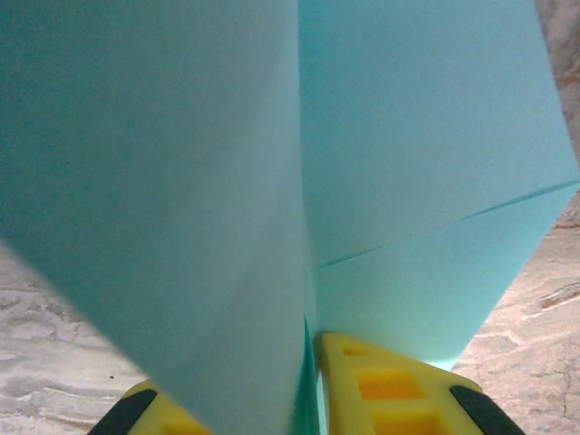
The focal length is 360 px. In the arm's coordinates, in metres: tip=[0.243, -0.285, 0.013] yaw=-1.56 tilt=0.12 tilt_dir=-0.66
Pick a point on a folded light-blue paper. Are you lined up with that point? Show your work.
Folded light-blue paper: at (408, 136)
Going straight down, the gripper lands at: (299, 351)
Offset right in the picture ~ 0.022 m
Offset up in the picture ~ 0.056 m
Picture right, in the arm's axes = (cos(yaw), sin(yaw)) = (cos(-1.56), sin(-1.56)) = (0.011, -1.000)
Picture up, in the arm's axes = (-sin(yaw), cos(yaw)) = (1.000, 0.011)
Move = offset right * picture right + offset up * picture up = 0.022 * (0.011, -1.000) + 0.056 * (1.000, 0.011) = (0.056, -0.021) m
New position = tip + move = (0.243, -0.285) + (0.056, -0.021) = (0.299, -0.306) m
Length of the move = sqrt(0.056**2 + (-0.021)**2) = 0.060 m
Lined up (within 0.02 m)? 0.060 >= 0.02, so no
